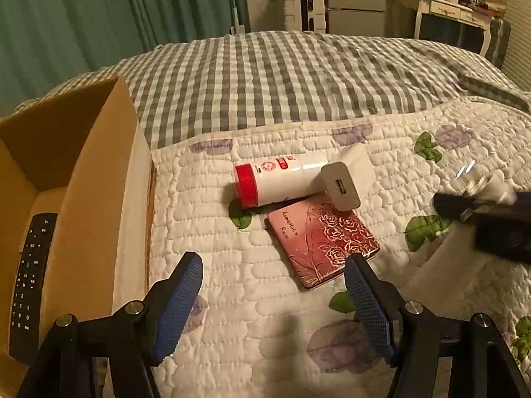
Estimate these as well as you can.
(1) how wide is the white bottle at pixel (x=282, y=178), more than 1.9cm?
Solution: yes
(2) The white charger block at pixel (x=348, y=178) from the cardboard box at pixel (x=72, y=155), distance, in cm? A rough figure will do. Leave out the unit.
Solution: 26
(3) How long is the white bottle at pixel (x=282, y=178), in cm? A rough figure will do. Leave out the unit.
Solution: 7
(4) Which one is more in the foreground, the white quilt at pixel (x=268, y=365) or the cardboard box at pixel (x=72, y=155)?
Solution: white quilt
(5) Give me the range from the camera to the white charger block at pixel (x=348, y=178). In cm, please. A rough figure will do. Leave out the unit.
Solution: 19
